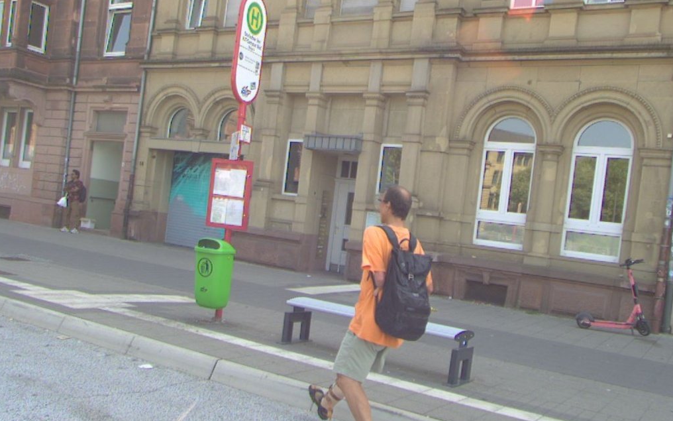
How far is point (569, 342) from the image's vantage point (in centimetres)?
921

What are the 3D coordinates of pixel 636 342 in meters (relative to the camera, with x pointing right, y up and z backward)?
(4.53, -1.92, -9.87)

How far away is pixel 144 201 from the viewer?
18.3 metres

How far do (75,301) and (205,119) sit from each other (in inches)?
407

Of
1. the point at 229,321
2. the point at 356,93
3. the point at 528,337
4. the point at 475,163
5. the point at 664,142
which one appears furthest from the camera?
the point at 356,93

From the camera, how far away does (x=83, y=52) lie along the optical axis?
1996cm

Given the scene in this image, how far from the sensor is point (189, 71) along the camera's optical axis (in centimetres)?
1758

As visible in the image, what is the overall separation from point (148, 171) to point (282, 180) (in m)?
4.76

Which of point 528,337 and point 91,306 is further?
point 528,337

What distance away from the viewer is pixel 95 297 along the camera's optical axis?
312 inches

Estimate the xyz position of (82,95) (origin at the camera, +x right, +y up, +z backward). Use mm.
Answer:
(-7709, 3357, -19858)

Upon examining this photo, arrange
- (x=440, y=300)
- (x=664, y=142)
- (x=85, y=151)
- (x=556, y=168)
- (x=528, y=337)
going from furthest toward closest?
(x=85, y=151)
(x=556, y=168)
(x=664, y=142)
(x=528, y=337)
(x=440, y=300)

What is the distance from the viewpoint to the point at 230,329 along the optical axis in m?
6.97

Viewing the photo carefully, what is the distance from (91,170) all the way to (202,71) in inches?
203

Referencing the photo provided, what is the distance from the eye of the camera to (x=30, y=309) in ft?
21.9

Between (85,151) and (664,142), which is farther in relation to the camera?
(85,151)

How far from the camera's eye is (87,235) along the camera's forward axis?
1841cm

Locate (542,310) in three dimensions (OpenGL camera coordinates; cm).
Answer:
(389, -182, -1232)

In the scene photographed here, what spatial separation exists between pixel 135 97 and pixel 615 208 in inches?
562

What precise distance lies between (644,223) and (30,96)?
17292mm

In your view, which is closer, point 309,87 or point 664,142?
point 664,142

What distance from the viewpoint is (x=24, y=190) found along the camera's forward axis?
20662mm

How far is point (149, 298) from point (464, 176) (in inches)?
286
